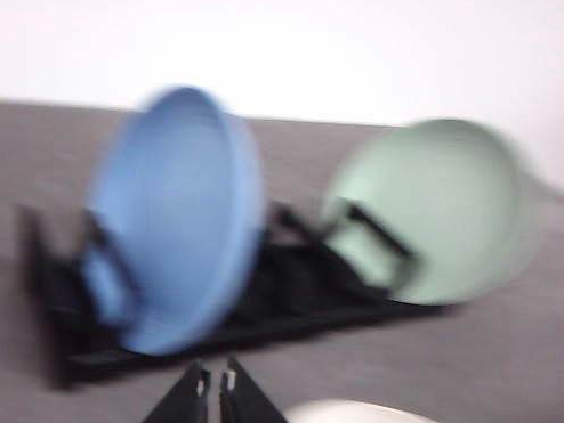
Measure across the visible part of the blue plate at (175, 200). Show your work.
Real span ≈ 20.1 cm
Edge pixels: (160, 354), (188, 87)
Apparent span = √((188 - 160)² + (354 - 87)²) = 268 px
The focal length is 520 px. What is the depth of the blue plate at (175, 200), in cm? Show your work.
Distance from the camera = focal length · real span / apparent span = 520 · 20.1 / 268 = 39.0 cm
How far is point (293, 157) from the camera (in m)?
0.785
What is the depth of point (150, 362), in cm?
38.6
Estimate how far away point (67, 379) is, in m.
0.367
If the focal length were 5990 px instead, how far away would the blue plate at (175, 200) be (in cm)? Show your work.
Distance from the camera = focal length · real span / apparent span = 5990 · 20.1 / 268 = 449.3 cm
